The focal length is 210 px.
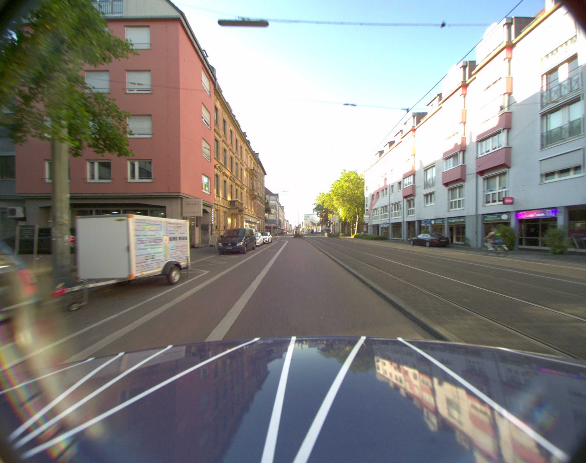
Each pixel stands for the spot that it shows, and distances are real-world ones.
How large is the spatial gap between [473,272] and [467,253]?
13.2 meters

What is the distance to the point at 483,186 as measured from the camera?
18300mm

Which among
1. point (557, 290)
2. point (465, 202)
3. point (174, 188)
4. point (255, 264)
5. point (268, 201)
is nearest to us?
point (557, 290)

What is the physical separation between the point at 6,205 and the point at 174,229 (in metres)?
18.7

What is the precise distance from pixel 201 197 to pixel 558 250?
24.8 meters

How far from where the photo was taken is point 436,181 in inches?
958

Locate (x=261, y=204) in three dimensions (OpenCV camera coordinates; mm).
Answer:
(-7736, -7025, 48819)

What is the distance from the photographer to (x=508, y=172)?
1595 cm

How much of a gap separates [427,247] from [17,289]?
2619 cm

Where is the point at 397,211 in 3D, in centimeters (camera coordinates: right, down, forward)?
(1706, -377, 3409)

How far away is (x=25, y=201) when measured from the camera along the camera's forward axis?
14.4 metres

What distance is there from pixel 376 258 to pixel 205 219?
49.8ft

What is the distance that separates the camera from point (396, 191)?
34.1m

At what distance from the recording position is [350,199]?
2219 inches

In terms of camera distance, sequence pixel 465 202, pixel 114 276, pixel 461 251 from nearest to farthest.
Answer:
pixel 114 276, pixel 465 202, pixel 461 251

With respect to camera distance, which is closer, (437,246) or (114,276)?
(114,276)

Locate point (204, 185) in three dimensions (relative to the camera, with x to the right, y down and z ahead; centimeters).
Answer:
(-861, -466, 1982)

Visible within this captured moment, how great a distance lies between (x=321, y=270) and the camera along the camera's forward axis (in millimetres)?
10157

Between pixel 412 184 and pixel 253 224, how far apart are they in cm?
2691

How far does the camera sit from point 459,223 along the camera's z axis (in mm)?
21173

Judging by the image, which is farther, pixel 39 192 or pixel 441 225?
pixel 441 225

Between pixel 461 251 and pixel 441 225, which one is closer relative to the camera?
pixel 461 251

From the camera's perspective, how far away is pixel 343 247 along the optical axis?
23685mm
